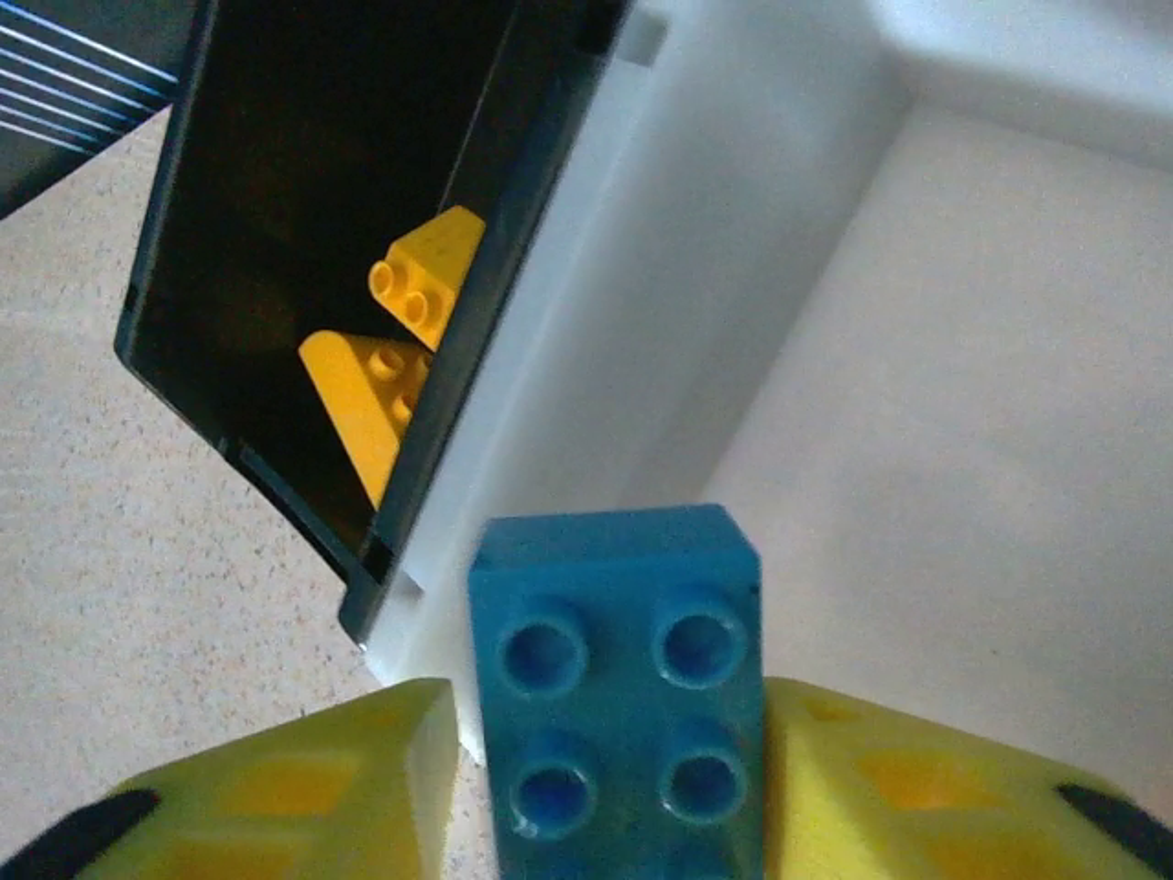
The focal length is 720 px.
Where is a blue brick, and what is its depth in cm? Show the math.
Pixel: (614, 681)
Edges: (480, 702), (762, 692)
Span in pixels = √((762 - 480)² + (702 - 692)²) = 282 px
True span ≈ 3.1 cm
Depth = focal length × true span / span in pixels = 720 × 3.1 / 282 = 7.9 cm
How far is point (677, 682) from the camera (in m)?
0.075
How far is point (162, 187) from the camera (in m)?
0.175
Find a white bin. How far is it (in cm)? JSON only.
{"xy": [697, 257], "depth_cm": 12.4}
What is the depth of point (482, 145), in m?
0.210
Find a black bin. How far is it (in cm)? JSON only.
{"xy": [277, 165], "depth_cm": 18.8}
